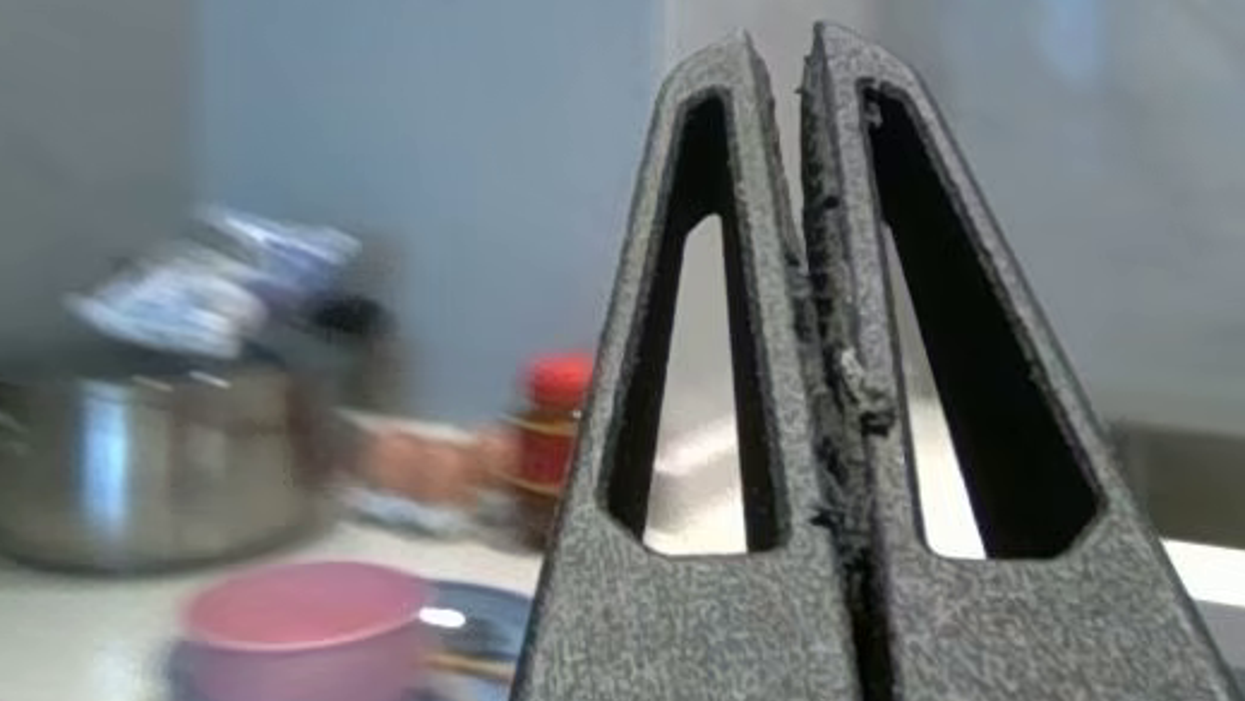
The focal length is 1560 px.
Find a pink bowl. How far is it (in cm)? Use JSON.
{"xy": [296, 666], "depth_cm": 67.7}
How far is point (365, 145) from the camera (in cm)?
115.9
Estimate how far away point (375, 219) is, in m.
1.158
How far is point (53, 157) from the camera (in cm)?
110.1
